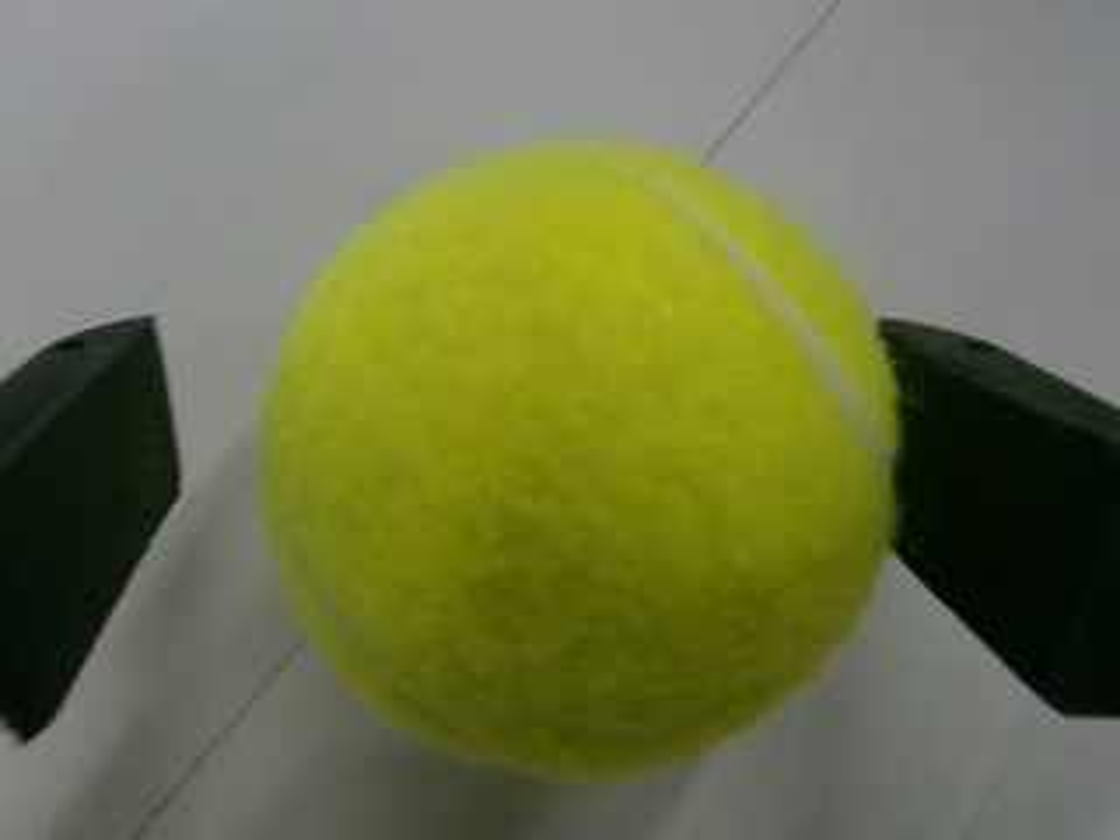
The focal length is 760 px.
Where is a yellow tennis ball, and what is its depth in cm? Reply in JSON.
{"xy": [579, 446], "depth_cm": 5.5}
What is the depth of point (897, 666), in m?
0.113
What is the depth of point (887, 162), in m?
0.140
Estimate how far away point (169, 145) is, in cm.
12.8
